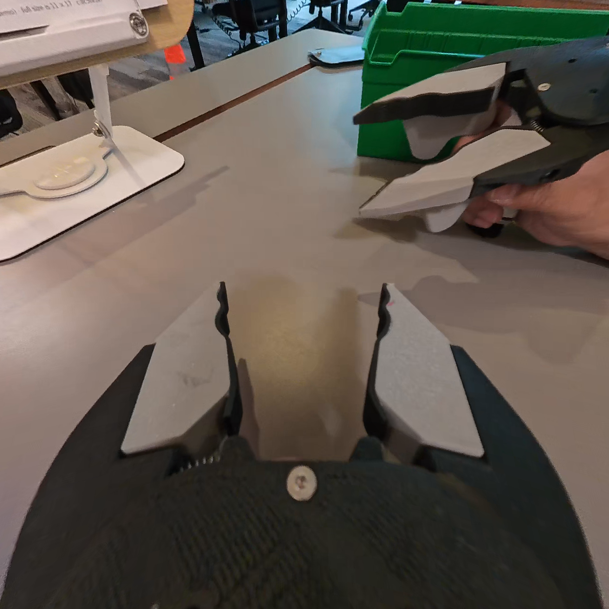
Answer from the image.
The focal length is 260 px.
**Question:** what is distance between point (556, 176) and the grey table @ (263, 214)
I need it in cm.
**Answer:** Approximately 22.2 cm.

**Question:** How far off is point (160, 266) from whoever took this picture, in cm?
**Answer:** Approximately 22.9 cm.

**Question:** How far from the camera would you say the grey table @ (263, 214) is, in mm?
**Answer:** Approximately 268 mm.

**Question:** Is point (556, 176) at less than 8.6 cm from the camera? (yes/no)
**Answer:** No.

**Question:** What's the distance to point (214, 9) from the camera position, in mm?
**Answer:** Approximately 2221 mm.

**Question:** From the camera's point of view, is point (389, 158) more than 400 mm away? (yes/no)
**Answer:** No.

